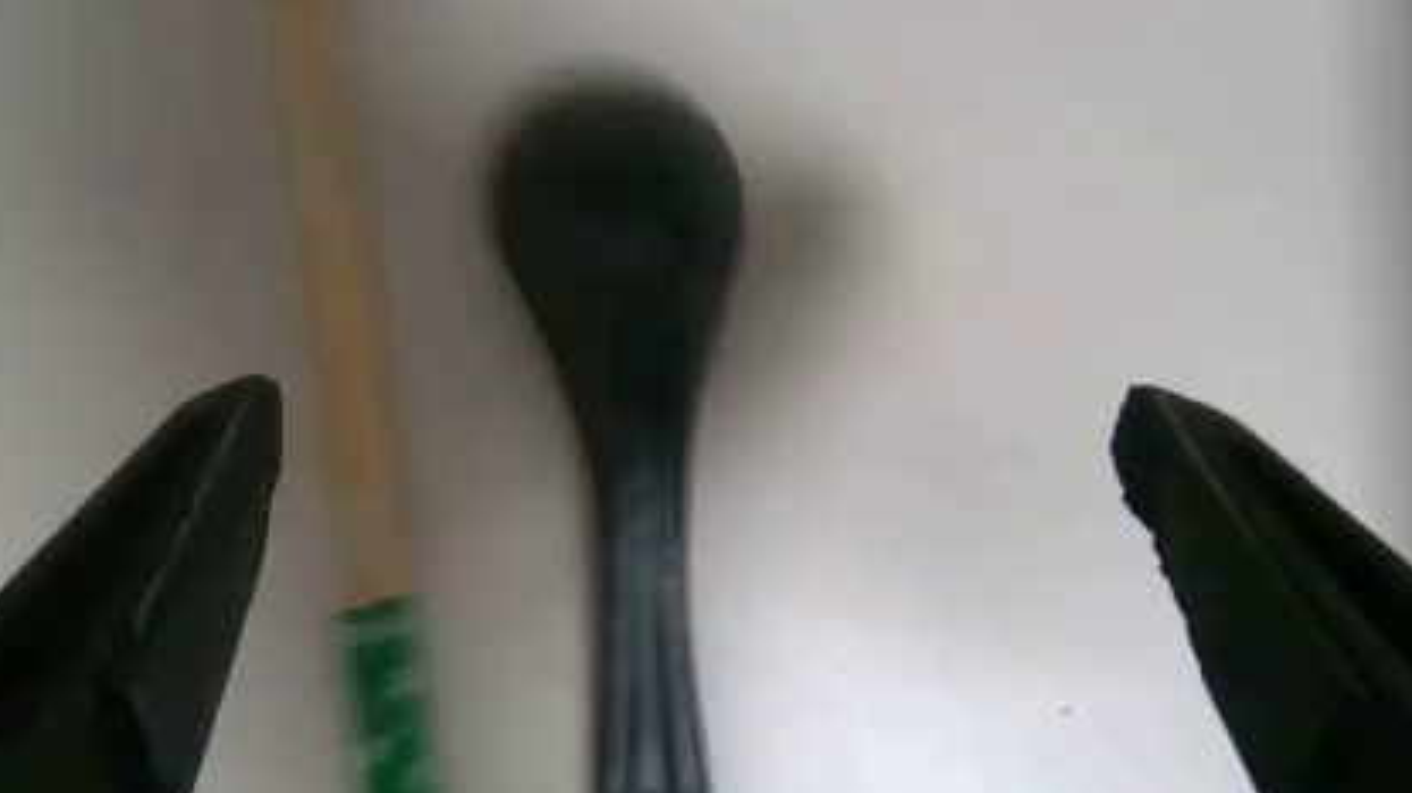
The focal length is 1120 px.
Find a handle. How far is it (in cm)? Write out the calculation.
Pixel: (654, 787)
Edge pixels: (600, 653), (688, 653)
Size in pixels = 688 - 600 = 88 px
Actual size ≈ 1.7 cm
Distance = focal length · actual size / size in pixels = 1120 · 1.7 / 88 = 21.6 cm
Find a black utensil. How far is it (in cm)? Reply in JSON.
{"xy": [617, 185], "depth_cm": 21.4}
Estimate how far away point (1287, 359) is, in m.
0.220
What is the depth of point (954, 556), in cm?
22.2
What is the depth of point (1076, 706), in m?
0.220
